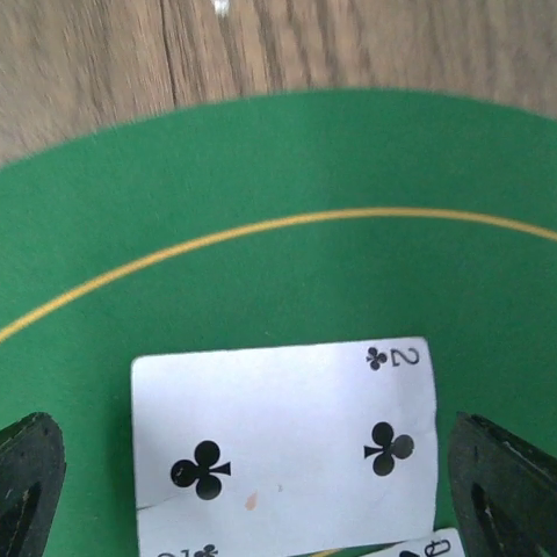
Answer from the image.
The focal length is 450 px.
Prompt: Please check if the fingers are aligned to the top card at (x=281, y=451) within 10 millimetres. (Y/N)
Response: N

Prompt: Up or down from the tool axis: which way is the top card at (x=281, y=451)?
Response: down

